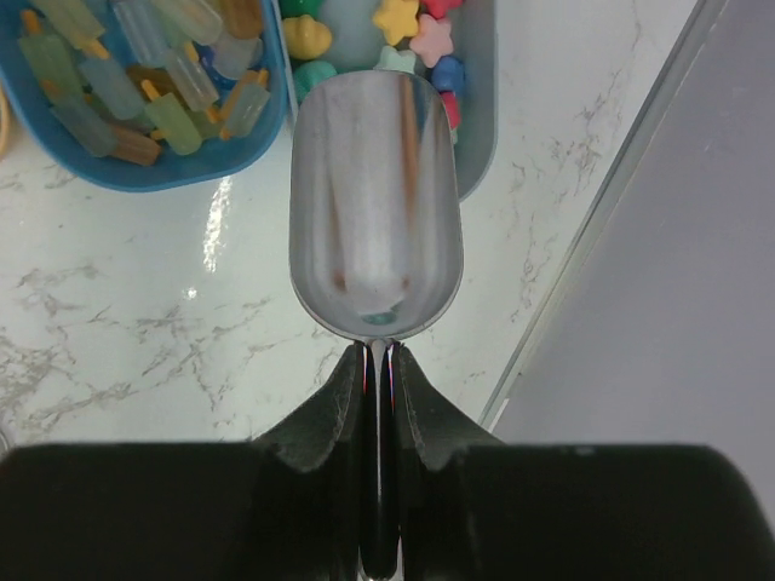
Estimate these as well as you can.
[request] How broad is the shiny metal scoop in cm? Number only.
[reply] 4.3
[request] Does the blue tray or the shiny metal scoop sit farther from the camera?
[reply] blue tray
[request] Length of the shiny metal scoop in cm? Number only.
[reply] 6.3
